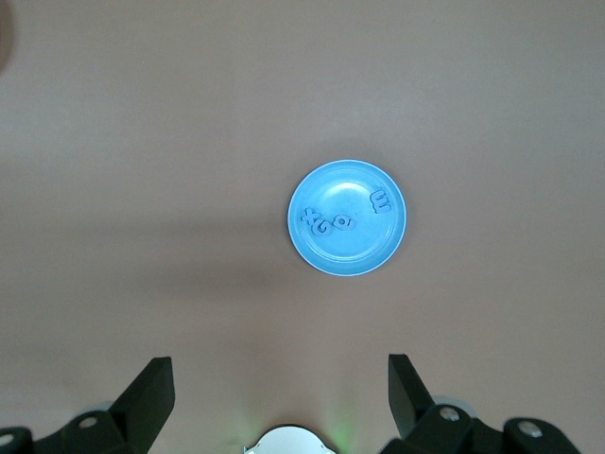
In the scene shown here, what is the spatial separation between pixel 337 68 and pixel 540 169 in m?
0.380

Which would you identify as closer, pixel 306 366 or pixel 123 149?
pixel 123 149

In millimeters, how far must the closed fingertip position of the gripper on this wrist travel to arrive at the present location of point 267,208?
485

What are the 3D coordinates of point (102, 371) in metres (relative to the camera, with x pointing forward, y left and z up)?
(0.704, 0.392, -0.277)

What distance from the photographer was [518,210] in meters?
0.627

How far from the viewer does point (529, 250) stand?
63.9 cm

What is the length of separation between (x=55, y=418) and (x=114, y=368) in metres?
0.173

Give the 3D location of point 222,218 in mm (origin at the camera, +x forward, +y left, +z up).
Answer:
(641, 144, 17)

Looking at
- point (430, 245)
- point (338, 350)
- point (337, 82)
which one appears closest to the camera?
point (337, 82)

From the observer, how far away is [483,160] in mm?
612

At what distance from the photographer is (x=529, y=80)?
0.587 meters

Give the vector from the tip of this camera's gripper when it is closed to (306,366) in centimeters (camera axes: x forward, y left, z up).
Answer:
(52.9, -1.5, -20.2)

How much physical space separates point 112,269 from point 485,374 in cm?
72.3

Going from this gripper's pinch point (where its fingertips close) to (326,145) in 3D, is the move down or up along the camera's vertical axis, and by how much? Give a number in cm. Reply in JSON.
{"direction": "up", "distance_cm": 19.9}

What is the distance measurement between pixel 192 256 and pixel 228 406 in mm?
307

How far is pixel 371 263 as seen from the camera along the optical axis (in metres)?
0.630

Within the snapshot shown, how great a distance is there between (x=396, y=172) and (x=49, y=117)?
595mm

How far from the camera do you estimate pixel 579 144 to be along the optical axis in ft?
1.978

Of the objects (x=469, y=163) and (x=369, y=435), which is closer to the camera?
(x=469, y=163)

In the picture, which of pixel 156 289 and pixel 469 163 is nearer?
pixel 469 163

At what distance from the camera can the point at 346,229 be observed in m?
0.634

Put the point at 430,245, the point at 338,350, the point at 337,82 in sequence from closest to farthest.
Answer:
1. the point at 337,82
2. the point at 430,245
3. the point at 338,350

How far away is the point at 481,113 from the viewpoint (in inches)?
23.53

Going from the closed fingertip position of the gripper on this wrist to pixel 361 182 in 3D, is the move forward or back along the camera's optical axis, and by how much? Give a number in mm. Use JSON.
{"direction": "forward", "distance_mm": 454}

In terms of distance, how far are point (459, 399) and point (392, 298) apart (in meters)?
0.249

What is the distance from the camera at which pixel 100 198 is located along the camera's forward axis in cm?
63.9

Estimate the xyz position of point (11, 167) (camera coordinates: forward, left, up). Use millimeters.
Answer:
(632, 511, 106)
